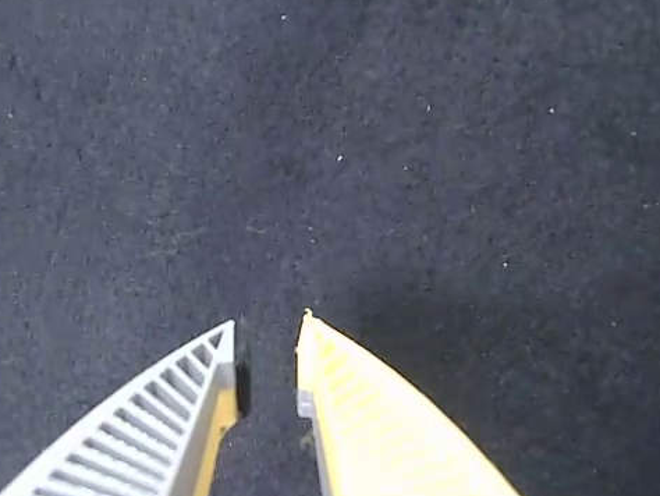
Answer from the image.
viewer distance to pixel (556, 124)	5.7 inches
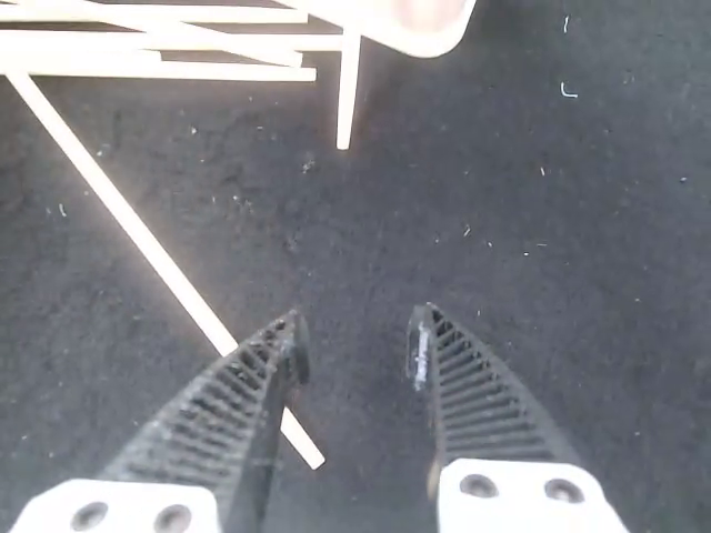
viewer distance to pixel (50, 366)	3.5 inches
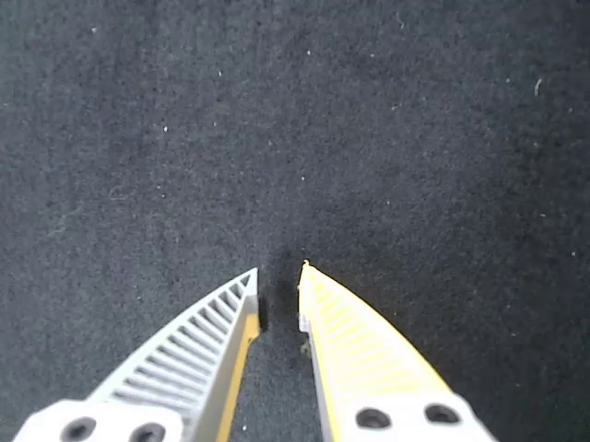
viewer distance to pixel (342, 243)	4.8 inches
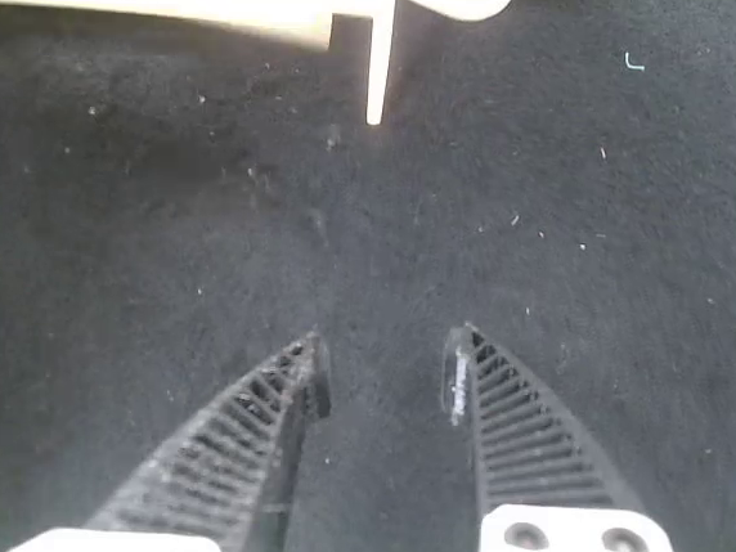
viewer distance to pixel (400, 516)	6.3 inches
